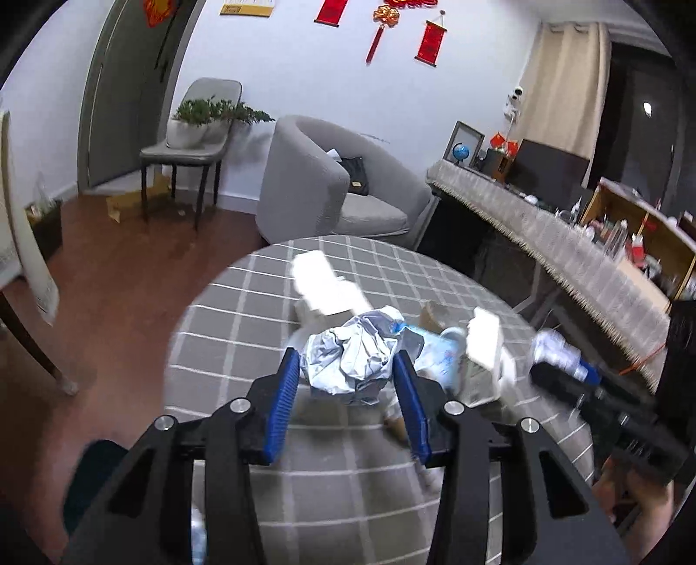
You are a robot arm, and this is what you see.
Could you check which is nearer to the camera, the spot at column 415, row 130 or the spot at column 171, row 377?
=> spot at column 171, row 377
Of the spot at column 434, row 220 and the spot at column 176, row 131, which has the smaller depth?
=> spot at column 176, row 131
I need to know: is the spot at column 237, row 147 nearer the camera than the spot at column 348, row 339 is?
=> no
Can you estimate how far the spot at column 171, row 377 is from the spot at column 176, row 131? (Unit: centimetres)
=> 130.8
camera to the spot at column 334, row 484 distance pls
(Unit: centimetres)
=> 12.7
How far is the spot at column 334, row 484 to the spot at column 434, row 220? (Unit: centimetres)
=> 160.0
